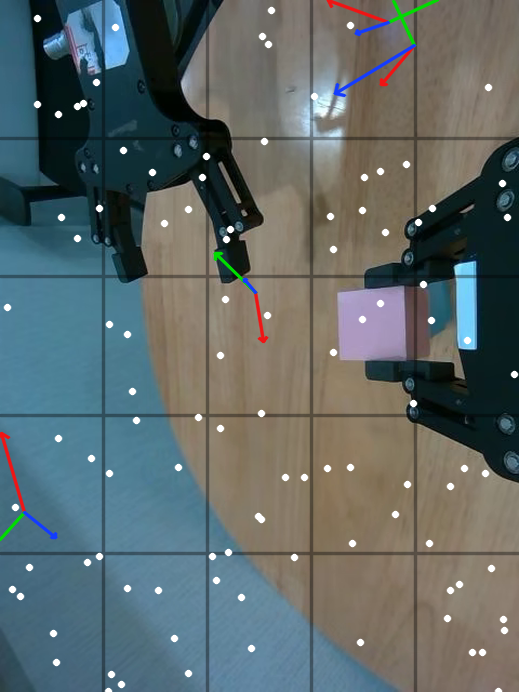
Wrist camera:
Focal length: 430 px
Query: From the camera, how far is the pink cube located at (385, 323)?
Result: Its depth is about 17.2 centimeters.
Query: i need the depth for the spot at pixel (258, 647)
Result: 39.5 centimeters, roughly.
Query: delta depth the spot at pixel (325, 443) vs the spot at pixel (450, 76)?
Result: Roughly 12.1 centimeters.
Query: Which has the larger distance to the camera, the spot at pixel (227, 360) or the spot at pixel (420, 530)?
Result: I'd go with the spot at pixel (227, 360).
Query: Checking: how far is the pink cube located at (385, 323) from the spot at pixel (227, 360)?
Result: Roughly 24.5 centimeters in a straight line.
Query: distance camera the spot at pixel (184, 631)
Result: 39.1 centimeters.
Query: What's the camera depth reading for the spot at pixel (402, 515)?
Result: Estimated at 32.2 centimeters.
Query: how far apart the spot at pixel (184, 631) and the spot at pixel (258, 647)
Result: It comes to 7.1 centimeters.
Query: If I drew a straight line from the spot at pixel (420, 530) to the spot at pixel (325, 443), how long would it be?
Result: approx 9.4 centimeters
